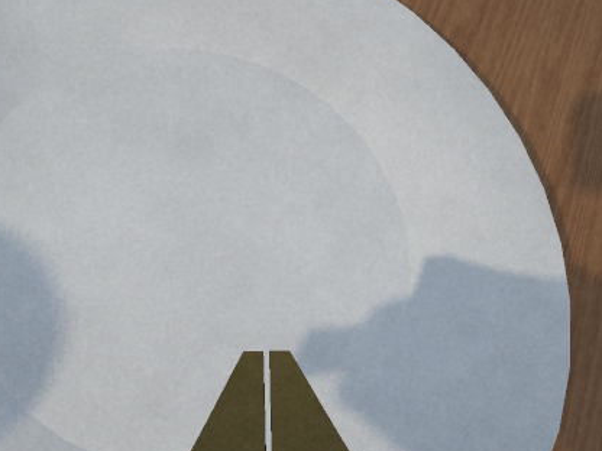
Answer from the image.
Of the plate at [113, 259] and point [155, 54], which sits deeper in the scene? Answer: Point [155, 54]
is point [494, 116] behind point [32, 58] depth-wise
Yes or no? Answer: Yes
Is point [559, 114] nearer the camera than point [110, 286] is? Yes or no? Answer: No
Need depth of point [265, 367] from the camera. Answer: 0.171 m
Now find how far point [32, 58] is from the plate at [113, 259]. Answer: 0.073 m
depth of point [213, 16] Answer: 0.212 m
